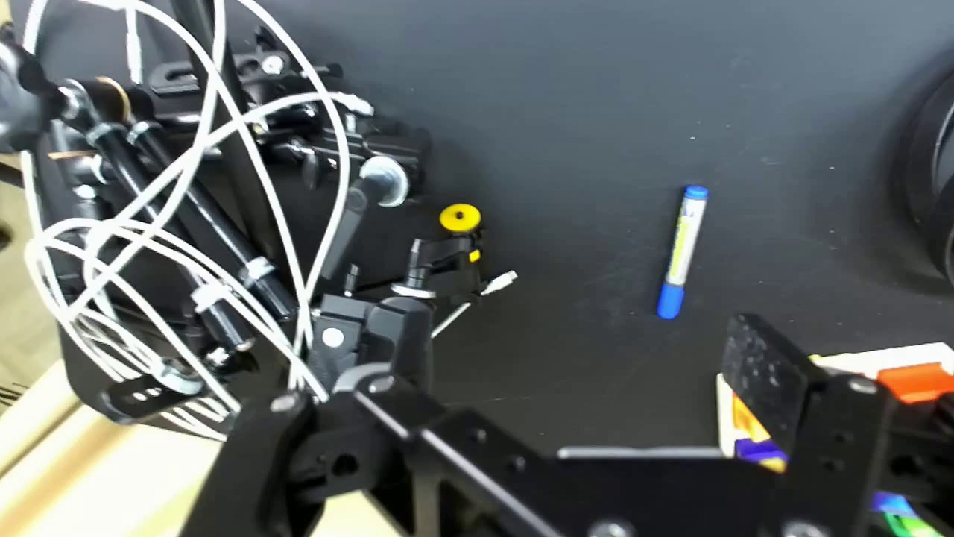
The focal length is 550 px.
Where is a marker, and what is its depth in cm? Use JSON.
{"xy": [697, 195], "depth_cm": 46.5}
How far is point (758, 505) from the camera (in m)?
0.085
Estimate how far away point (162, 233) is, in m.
0.406
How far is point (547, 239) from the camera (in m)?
0.512
